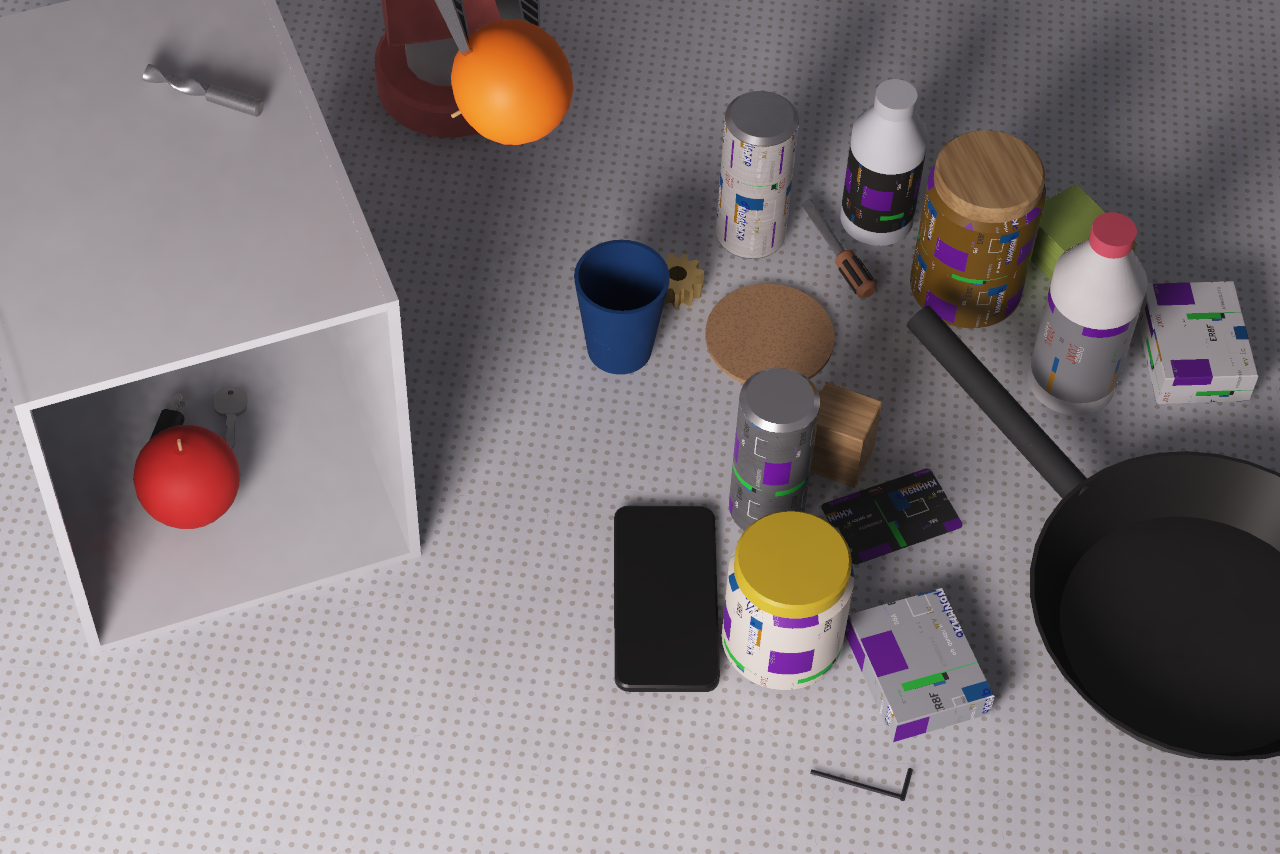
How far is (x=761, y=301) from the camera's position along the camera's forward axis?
71.31 inches

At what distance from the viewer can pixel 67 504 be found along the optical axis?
5.535ft

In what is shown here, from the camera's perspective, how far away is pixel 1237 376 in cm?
174.8

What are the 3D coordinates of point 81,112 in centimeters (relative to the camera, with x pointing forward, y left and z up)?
(153.1, 35.0, 19.7)

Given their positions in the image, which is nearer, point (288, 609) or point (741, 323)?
point (288, 609)

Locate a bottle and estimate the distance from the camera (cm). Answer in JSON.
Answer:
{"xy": [884, 167], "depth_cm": 177.9}

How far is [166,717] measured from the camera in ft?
5.253

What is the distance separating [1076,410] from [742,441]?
0.284m

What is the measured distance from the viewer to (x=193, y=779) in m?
1.575

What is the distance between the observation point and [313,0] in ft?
6.517

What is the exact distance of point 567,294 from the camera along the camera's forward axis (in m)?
1.816

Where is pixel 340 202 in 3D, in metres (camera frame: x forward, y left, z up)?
(1.493, 0.183, 0.137)

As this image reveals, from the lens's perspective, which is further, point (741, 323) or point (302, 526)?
point (741, 323)

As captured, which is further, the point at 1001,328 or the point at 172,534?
the point at 1001,328

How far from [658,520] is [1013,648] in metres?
0.257

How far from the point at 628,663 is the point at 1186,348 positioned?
47.5cm

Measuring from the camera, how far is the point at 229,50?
1565 mm

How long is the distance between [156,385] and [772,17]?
59.6cm

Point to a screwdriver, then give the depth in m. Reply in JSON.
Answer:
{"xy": [843, 256], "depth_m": 1.823}
